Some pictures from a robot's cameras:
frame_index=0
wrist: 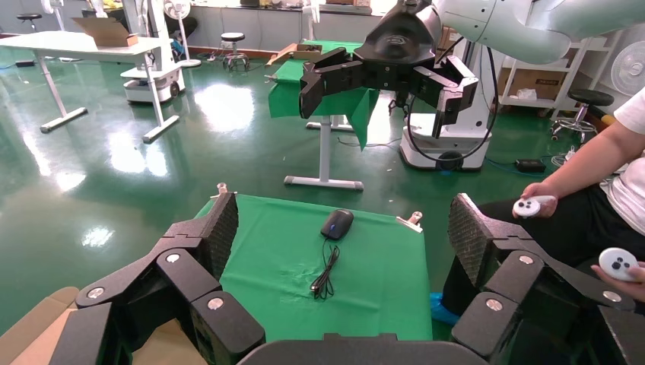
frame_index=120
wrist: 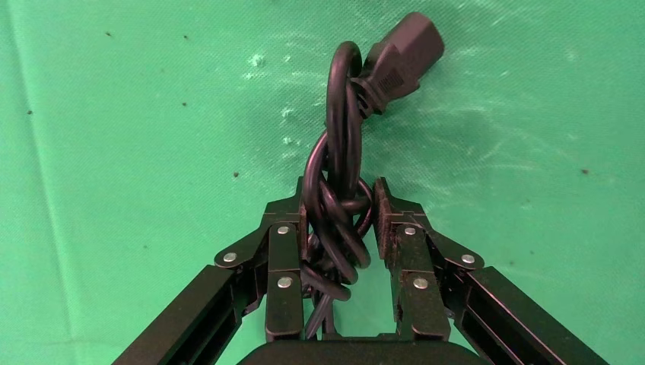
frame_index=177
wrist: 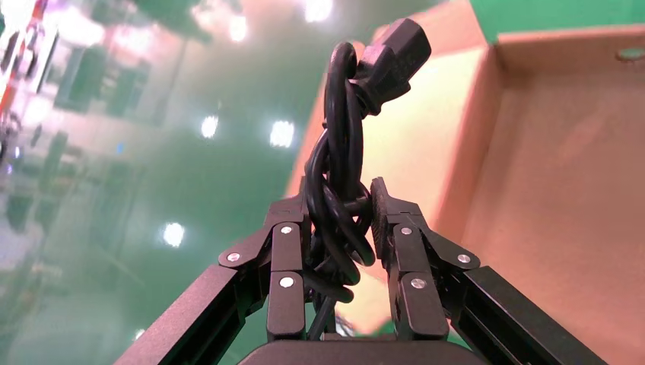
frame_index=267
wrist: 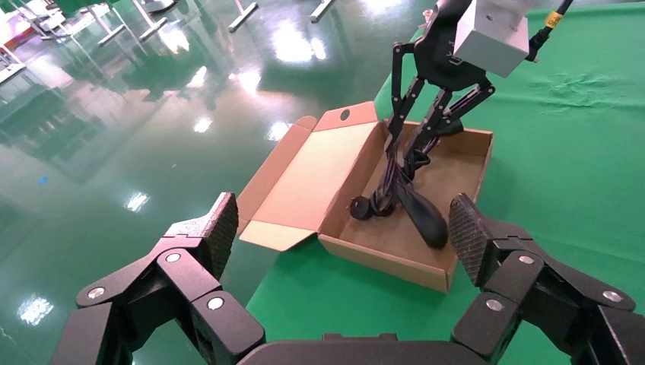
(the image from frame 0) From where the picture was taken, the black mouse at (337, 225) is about 2.8 ft away.
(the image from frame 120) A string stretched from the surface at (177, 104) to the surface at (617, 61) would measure 0.7 ft.
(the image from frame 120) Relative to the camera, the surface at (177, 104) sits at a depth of 0.6 ft.
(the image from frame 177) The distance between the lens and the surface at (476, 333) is 0.3 ft.
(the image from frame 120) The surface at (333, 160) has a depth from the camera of 0.5 ft.
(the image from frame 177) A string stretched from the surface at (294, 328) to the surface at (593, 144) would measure 0.9 ft.
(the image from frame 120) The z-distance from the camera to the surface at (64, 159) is 0.7 ft.
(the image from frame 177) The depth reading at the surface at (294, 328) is 0.3 ft.
